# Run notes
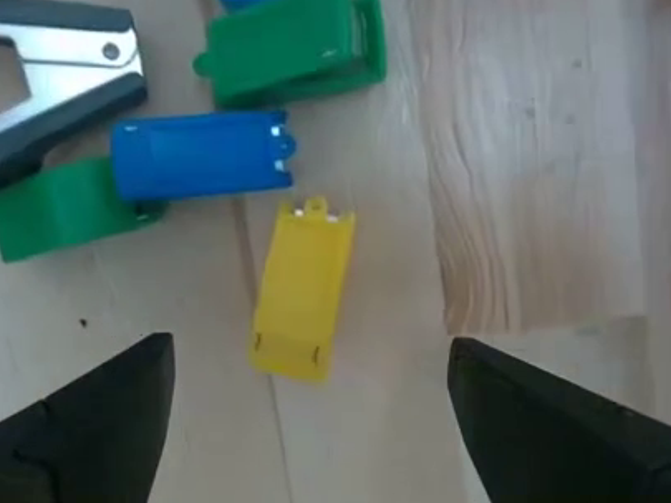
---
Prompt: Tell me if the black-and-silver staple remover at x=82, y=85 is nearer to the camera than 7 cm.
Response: No.

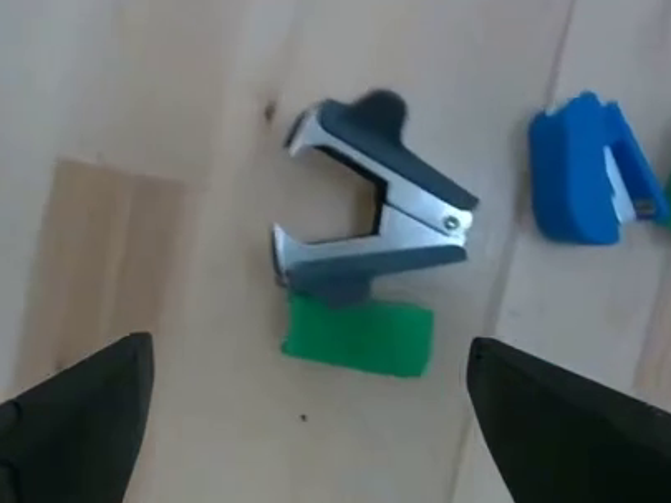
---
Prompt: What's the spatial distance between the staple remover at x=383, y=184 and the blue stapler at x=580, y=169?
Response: 5.1 cm.

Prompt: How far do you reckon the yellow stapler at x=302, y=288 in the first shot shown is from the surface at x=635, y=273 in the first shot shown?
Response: 7.5 cm.

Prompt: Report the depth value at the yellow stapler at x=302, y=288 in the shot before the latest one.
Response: 11.4 cm.

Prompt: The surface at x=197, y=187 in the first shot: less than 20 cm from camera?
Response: Yes.

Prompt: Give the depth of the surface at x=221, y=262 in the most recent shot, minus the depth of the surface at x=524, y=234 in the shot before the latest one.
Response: 2.0 cm.

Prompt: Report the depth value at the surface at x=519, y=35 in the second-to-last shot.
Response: 12.5 cm.

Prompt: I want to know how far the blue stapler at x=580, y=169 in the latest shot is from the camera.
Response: 14.6 cm.

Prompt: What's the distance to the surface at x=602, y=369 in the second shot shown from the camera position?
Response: 16.7 cm.

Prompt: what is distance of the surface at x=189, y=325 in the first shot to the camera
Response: 13.5 cm.

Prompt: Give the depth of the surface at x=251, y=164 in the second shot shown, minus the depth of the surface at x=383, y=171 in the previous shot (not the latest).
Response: 2.1 cm.

